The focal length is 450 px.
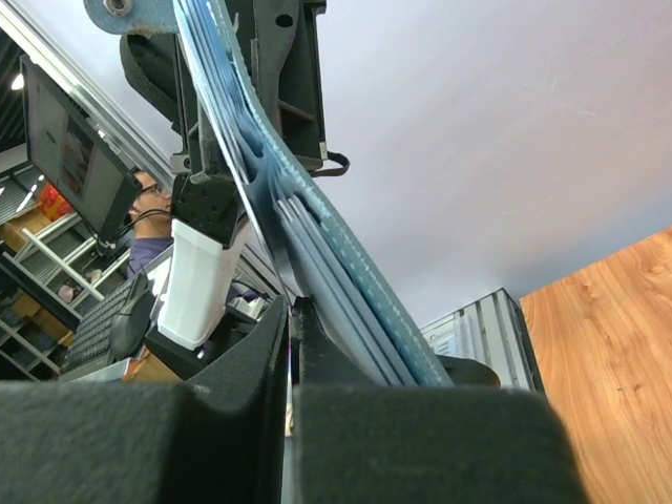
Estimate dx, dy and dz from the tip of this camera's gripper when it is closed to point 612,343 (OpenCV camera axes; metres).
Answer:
(0.325, 0.085, 0.374)

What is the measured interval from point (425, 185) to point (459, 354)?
256 millimetres

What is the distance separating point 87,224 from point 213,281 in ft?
1.719

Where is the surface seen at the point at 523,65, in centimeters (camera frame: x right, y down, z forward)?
(23.2, -23.1, 56.8)

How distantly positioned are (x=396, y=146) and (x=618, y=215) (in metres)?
0.320

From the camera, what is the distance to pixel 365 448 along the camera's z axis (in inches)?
1.23

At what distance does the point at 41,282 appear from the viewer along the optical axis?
3.951 meters

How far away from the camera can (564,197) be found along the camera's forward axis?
0.640m

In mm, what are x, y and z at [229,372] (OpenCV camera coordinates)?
(-20, 23, 84)

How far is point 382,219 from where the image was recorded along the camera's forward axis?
0.706 meters

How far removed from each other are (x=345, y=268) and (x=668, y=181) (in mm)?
662

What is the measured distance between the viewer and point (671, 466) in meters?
0.394

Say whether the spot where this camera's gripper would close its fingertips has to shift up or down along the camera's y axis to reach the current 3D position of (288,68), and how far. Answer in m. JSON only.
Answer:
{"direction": "up", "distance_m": 0.106}

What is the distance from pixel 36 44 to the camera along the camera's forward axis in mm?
626

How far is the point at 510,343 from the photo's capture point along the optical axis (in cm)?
63.0

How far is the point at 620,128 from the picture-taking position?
58.4 centimetres

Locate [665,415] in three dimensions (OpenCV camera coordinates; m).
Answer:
(0.302, 0.150, 0.429)

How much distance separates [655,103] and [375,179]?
35.6cm

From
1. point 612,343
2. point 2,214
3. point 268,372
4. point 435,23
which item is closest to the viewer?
point 268,372

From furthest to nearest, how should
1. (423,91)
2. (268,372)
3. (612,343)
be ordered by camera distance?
(423,91)
(612,343)
(268,372)

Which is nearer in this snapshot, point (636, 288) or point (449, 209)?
point (636, 288)

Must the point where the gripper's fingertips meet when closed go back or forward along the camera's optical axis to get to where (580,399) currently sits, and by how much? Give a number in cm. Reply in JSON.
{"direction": "forward", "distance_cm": 34.8}

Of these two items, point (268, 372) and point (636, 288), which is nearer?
point (268, 372)

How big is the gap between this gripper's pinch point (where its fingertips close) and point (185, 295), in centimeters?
30.7

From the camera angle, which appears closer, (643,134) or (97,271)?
(643,134)

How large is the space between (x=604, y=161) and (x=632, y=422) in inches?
13.16

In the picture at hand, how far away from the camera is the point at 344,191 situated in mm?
694
